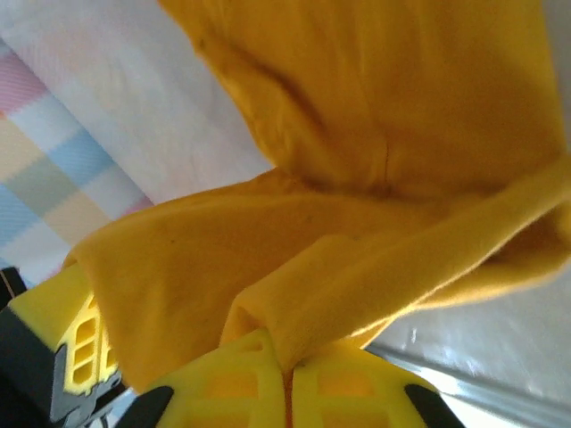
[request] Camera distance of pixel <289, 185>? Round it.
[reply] The estimated depth of pixel <289, 185> from the camera is 23 centimetres.
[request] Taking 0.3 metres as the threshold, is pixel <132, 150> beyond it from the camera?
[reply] yes
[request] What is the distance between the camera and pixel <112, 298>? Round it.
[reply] The distance from the camera to pixel <112, 298> is 16 centimetres.
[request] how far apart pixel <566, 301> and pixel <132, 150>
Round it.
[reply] distance from pixel <566, 301> to pixel <132, 150> is roughly 56 centimetres
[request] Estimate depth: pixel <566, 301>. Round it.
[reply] From where the picture was taken, pixel <566, 301> is about 22 centimetres away.
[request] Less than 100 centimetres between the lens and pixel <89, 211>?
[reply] yes
